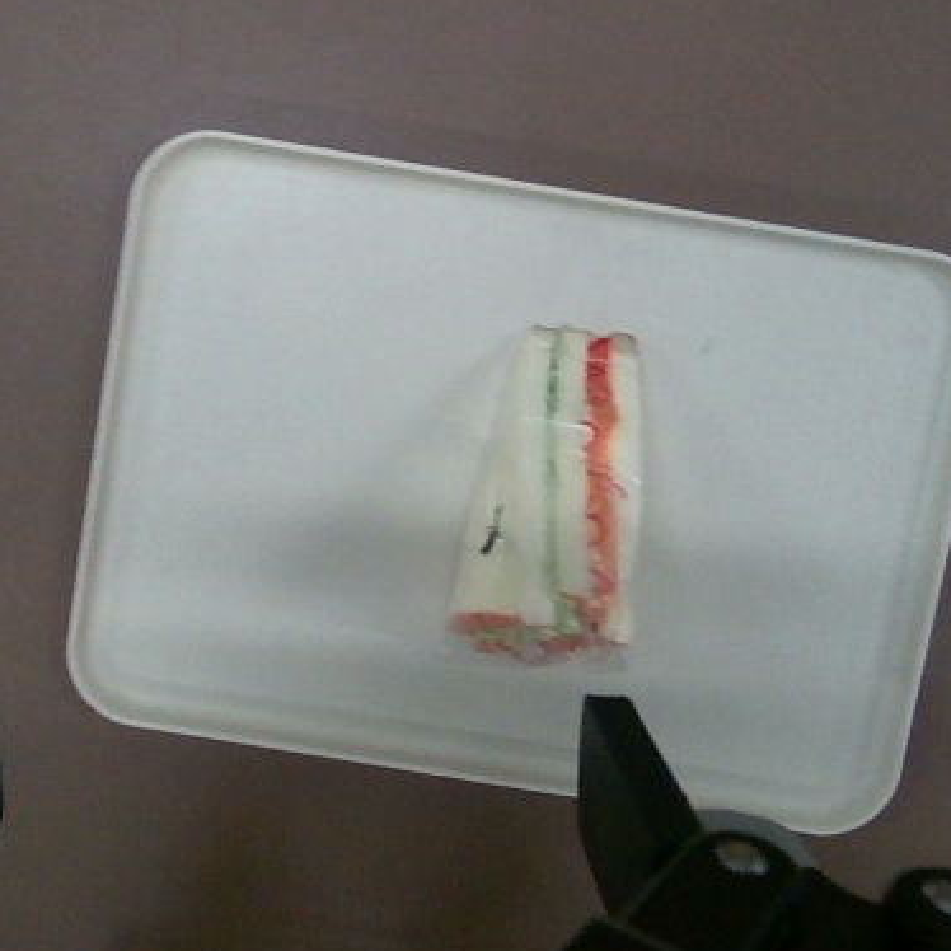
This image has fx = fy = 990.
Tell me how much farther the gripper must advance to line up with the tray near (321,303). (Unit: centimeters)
27.9 cm
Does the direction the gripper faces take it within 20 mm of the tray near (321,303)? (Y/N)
N
